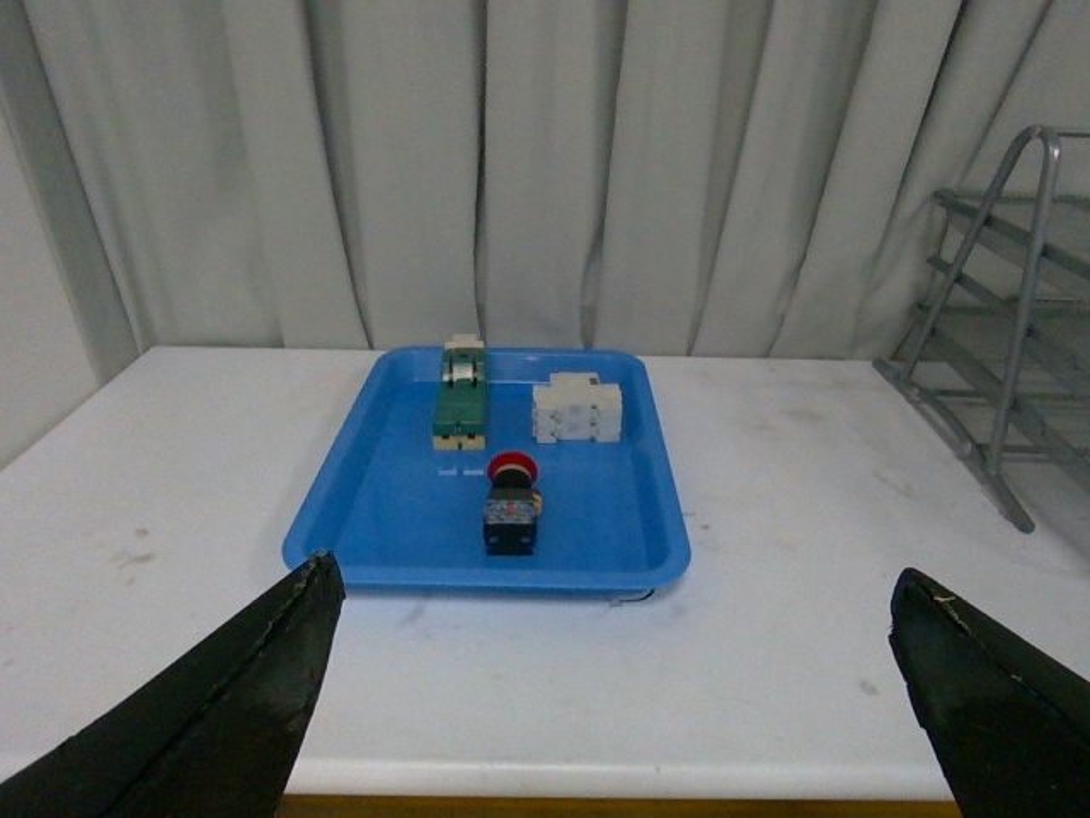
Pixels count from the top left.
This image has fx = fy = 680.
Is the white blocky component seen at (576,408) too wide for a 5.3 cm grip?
yes

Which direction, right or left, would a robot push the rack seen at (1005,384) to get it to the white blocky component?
left

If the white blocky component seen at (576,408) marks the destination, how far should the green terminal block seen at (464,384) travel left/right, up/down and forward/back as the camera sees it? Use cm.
10.1 cm right, 2.2 cm down and 3.5 cm back

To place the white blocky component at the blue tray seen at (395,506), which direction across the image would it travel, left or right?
left

